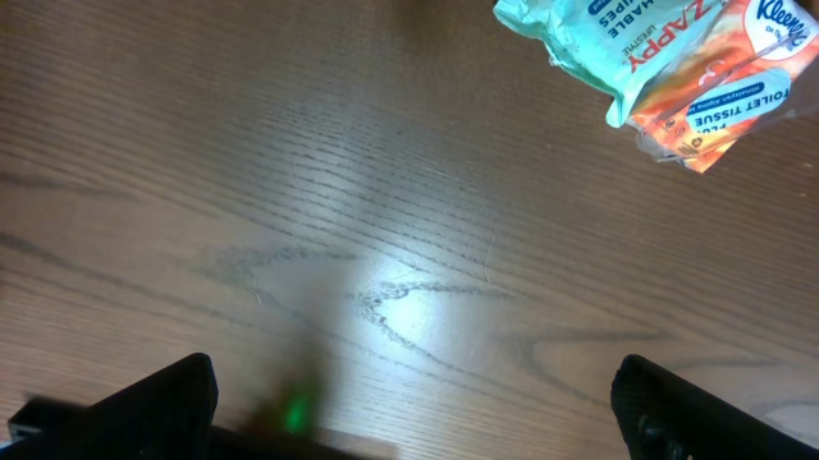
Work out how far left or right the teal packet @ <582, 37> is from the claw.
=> 7.3 cm right
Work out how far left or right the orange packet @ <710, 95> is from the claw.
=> 13.5 cm right
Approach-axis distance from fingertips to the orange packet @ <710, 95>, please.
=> 12.4 cm
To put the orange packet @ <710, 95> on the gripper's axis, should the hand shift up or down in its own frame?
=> up
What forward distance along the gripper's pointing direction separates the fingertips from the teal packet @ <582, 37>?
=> 12.5 cm
